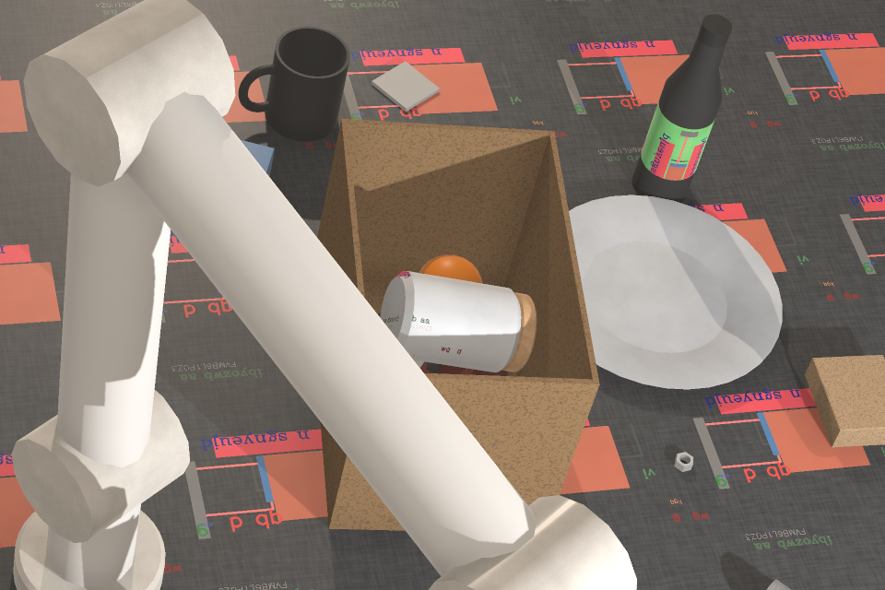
how far the nut at pixel (686, 458) from the tile at pixel (405, 86)
(in meters) Digits only.
0.54
Roughly how far is the spot at (350, 506) from the box at pixel (850, 398) in the actual scene, in meters? Digits only.
0.53
distance camera the mug at pixel (302, 84)
(in meters) Digits only.
2.33
Camera distance of the nut at pixel (686, 458), in meters? Digits only.
2.20
I'd like the distance from the camera to the tile at pixel (405, 86). (in meters) Digits only.
2.47
Need depth of the spot at (668, 117) from the camera. (in meters) Digits only.
2.34
